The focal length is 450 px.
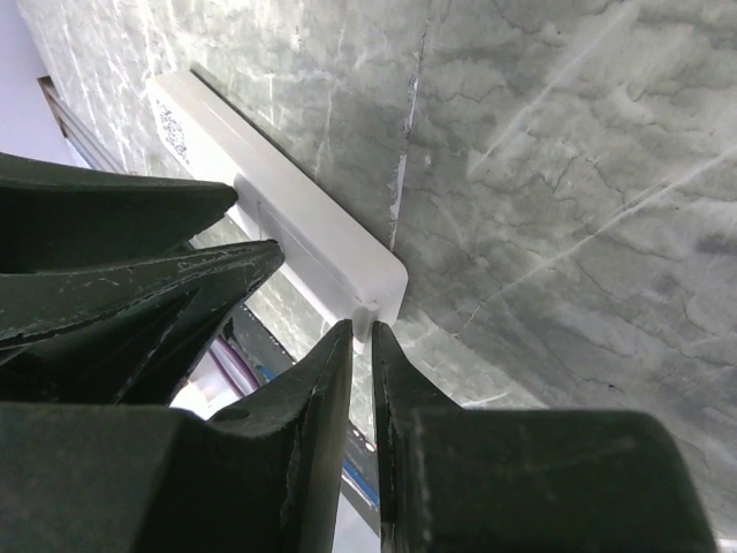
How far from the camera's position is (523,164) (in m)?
0.100

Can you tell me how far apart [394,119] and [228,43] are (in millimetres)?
88

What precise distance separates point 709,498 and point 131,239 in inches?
7.21

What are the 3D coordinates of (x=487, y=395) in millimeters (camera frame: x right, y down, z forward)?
(37, 41, 153)

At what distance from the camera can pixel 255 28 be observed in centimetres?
15.2

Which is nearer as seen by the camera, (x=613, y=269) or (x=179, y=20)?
(x=613, y=269)

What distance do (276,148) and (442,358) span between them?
10.4 centimetres

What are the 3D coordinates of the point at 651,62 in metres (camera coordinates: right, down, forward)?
(0.045, -0.034, 0.073)

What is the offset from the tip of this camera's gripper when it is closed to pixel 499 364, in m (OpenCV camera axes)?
(0.043, 0.010, -0.009)

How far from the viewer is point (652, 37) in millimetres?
71

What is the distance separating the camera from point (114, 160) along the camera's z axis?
42.6 cm

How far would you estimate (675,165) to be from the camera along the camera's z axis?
0.078 meters

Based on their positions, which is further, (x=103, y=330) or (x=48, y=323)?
(x=103, y=330)

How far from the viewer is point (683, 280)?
0.282 ft

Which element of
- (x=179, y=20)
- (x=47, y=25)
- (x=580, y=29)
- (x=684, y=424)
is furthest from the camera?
(x=47, y=25)

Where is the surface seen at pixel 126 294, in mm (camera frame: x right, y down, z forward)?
(-63, 5, 112)

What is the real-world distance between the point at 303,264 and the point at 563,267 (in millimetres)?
87

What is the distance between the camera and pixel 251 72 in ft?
0.550

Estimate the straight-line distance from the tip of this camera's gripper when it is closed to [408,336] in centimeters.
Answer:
3.0

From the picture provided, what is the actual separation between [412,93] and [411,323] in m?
0.083

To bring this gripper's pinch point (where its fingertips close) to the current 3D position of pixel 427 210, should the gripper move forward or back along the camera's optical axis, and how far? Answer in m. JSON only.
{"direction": "back", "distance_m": 0.018}

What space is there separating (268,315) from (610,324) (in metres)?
0.227

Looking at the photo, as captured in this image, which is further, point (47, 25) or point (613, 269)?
point (47, 25)

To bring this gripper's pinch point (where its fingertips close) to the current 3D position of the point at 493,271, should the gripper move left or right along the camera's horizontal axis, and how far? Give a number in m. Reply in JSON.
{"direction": "right", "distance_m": 0.037}

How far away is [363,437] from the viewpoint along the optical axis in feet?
0.878

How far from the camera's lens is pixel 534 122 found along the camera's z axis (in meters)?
0.093

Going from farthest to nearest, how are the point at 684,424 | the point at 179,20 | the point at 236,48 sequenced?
1. the point at 179,20
2. the point at 236,48
3. the point at 684,424
